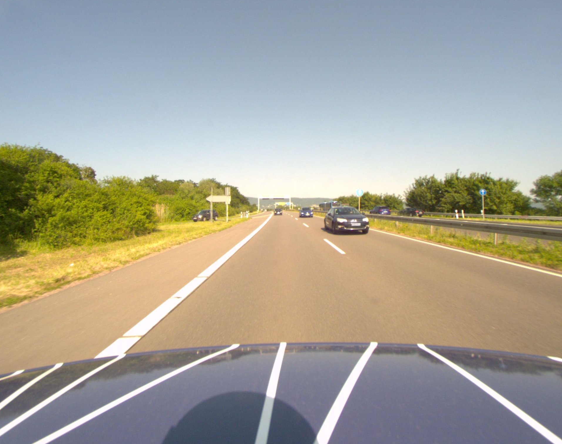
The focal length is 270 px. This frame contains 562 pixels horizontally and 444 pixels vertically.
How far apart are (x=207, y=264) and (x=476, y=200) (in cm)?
4510

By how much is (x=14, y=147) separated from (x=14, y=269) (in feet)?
34.9

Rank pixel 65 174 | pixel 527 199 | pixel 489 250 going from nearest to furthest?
1. pixel 489 250
2. pixel 65 174
3. pixel 527 199

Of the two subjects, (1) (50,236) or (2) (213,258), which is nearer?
(2) (213,258)

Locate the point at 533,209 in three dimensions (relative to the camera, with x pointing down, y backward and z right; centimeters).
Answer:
(-173, -3495, 3334)

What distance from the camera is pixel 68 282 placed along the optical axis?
635 cm

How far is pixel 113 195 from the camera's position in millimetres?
17279

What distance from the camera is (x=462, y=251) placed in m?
9.19

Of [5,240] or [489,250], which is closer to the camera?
[489,250]

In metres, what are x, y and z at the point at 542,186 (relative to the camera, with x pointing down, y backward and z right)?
(-4.40, -32.86, 32.58)

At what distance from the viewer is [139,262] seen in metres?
8.81

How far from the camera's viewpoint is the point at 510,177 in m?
39.6

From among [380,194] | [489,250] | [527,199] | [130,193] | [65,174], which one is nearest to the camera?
[489,250]

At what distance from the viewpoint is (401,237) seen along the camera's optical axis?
41.9 ft

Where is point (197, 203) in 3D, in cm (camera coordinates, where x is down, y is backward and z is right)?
(-323, -4602, -1428)

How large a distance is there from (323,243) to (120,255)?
823 cm

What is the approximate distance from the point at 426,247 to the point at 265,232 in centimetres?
1046

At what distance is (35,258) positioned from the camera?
36.5ft

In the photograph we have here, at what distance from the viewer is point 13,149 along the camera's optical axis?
49.6 ft

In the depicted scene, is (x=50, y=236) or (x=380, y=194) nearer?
(x=50, y=236)

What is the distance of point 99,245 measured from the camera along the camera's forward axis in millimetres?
13744

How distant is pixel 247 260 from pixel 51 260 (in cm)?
790

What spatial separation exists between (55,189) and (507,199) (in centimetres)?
4882
